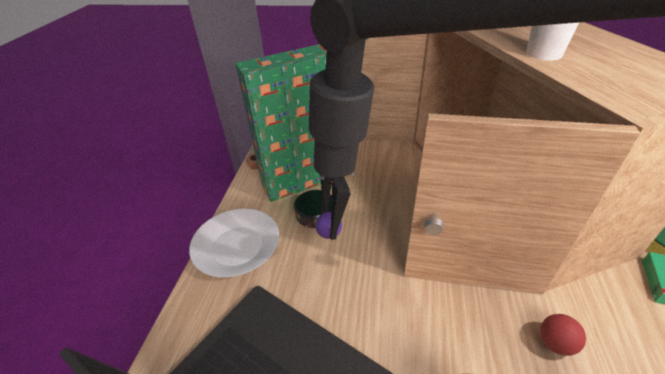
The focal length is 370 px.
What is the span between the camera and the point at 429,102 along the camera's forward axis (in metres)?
0.881

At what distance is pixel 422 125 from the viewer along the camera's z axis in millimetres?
920

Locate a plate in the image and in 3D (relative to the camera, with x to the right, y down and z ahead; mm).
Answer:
(234,243), at (-191, 109, 724)

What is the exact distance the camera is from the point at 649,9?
0.202 metres

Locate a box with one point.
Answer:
(282, 118)

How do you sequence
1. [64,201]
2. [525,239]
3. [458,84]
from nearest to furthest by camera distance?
[525,239] < [458,84] < [64,201]

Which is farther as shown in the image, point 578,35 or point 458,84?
point 458,84

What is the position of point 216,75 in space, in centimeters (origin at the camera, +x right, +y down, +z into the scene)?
(-54.7, -52.6, 175.4)

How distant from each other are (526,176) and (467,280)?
0.760 feet

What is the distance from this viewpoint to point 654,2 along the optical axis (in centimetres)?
19.7

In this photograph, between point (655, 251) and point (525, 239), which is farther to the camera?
point (655, 251)

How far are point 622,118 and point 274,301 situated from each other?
54.1 centimetres

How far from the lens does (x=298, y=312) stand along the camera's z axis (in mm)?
600

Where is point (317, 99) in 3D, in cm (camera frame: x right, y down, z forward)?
(-1.7, -9.7, 41.0)

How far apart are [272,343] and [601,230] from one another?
51.3 centimetres

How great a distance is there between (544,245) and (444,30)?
392 millimetres

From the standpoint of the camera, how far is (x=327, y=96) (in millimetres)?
400

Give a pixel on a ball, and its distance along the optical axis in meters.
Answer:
(325, 225), 0.574 meters

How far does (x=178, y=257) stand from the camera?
1.828 metres

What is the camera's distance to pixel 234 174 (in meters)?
2.299
